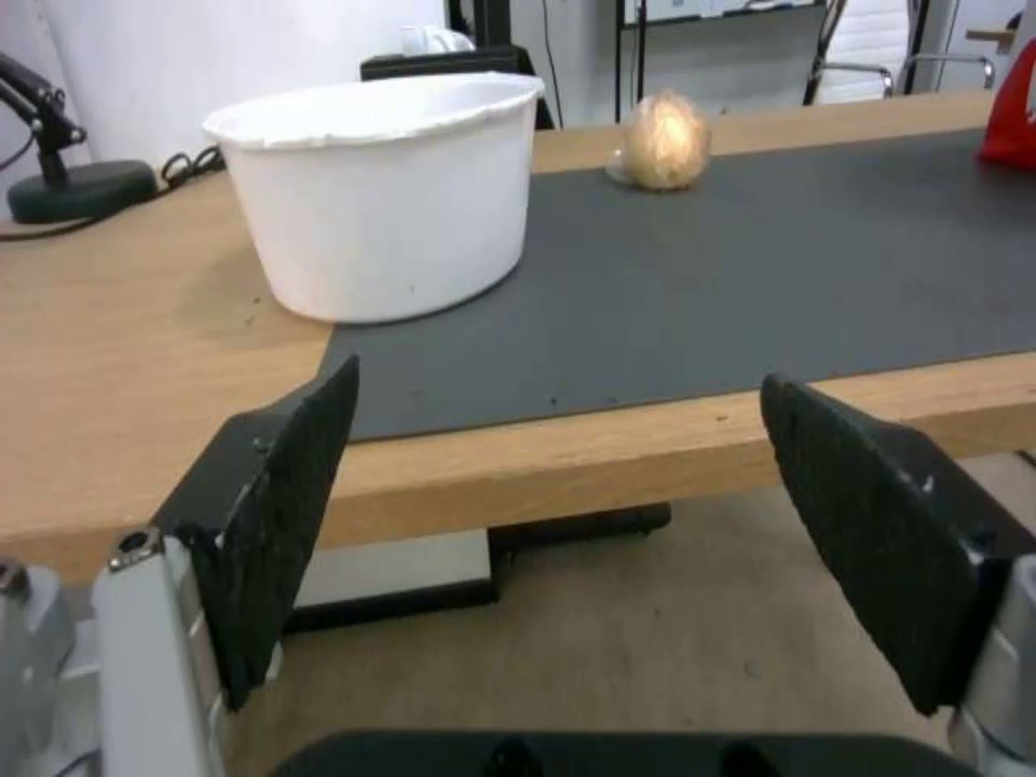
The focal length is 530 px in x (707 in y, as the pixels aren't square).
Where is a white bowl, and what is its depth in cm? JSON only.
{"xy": [383, 190], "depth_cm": 29.3}
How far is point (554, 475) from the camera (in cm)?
24.5
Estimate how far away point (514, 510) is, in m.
0.25
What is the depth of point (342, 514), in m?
0.24
